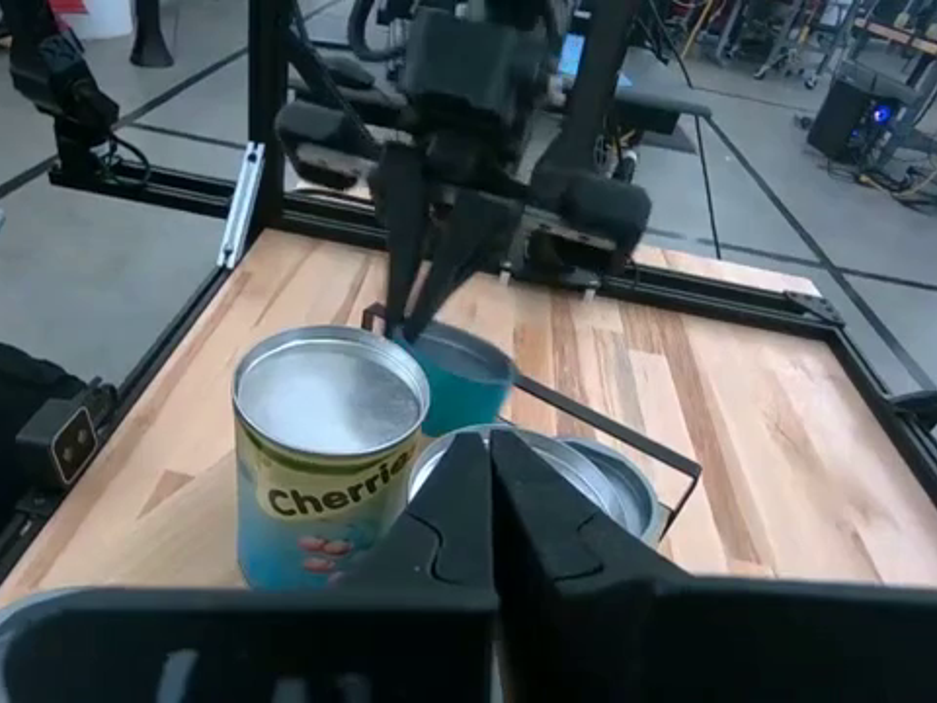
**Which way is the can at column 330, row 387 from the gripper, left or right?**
For the can at column 330, row 387, it's left.

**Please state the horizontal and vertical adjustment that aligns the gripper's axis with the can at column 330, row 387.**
Shift 4.2cm left and 3.3cm down.

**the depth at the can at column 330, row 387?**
I'd estimate 22.3cm.

